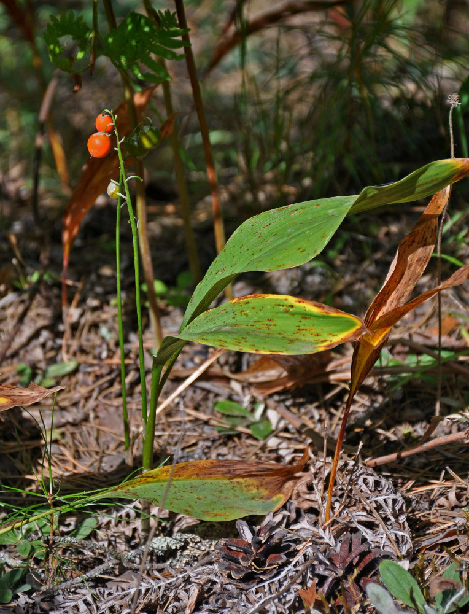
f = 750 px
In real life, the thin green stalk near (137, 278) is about 18.3cm long.
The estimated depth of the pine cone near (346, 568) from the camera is 39.9cm.
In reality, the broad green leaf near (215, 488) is 3.3cm wide.
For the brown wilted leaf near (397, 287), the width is 2.5cm.
